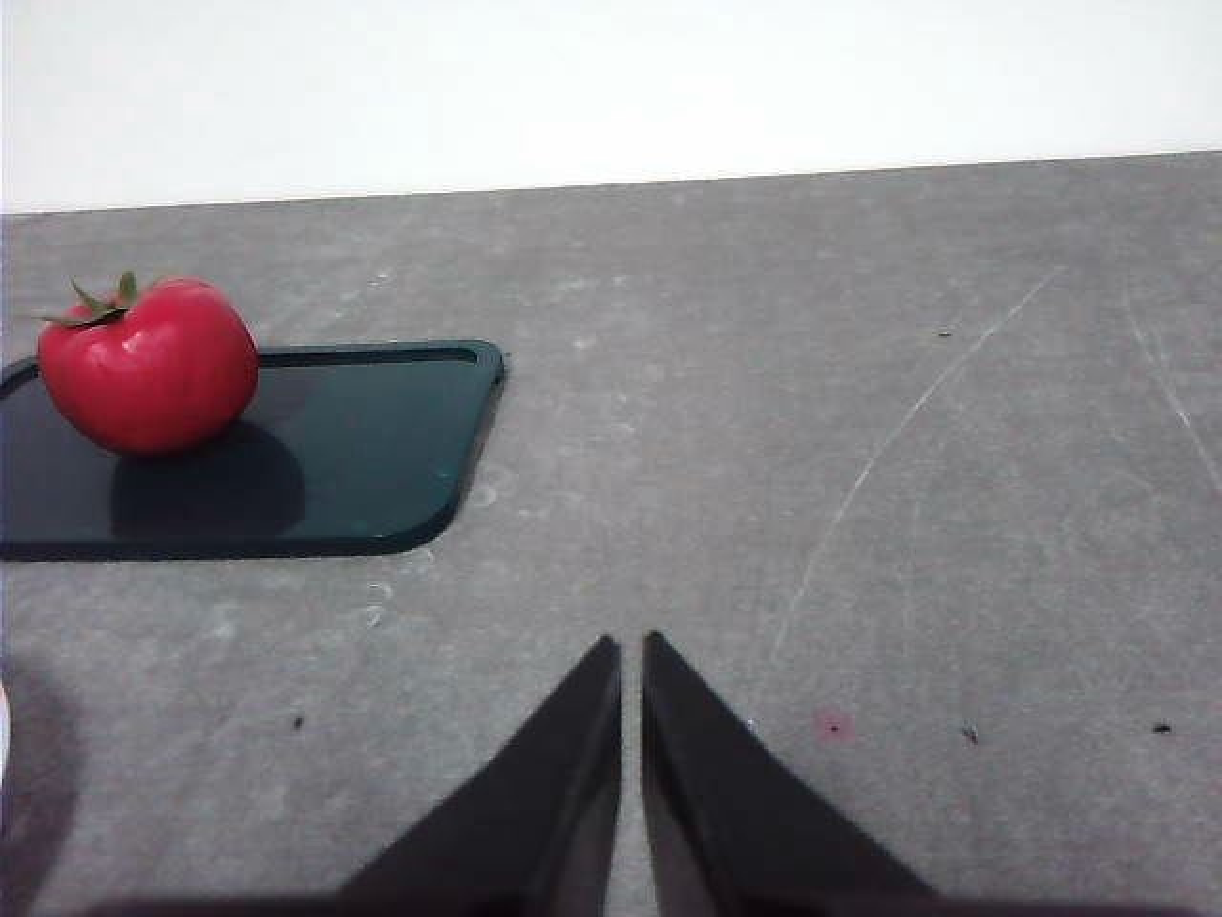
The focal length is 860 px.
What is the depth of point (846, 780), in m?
0.232
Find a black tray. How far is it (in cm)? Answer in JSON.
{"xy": [346, 457], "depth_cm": 37.3}
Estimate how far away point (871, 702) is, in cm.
25.3
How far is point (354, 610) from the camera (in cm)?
29.9
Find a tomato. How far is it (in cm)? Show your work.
Position in the image: (149, 367)
Edge pixels: (147, 287), (147, 453)
Size in the image = 453 − 287 = 166 px
Actual size ≈ 6.9 cm
Distance = focal length × actual size / size in the image = 860 × 6.9 / 166 = 35.7 cm
